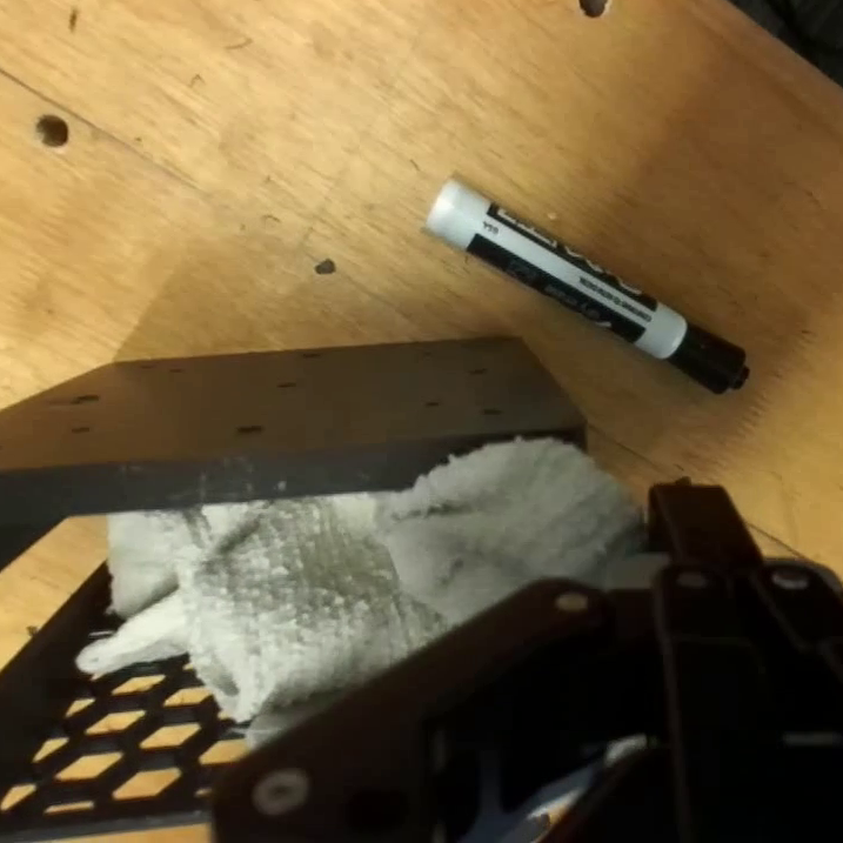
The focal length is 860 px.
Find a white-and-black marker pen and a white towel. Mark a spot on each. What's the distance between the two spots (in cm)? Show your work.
White-and-black marker pen: pixel (470, 221), depth ≈ 26.9 cm
White towel: pixel (293, 588), depth ≈ 19.2 cm
Difference across the image ≈ 10.5 cm
Depth difference = 26.9 − 19.2 = 7.7 cm
Distance = √(difference across the image² + depth difference²) = √(10.5² + 7.7²) = 13.0 cm
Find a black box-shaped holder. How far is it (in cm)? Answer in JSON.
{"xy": [173, 433], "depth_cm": 17.9}
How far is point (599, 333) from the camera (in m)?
0.300
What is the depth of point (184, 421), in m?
0.192
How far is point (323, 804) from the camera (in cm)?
8.4
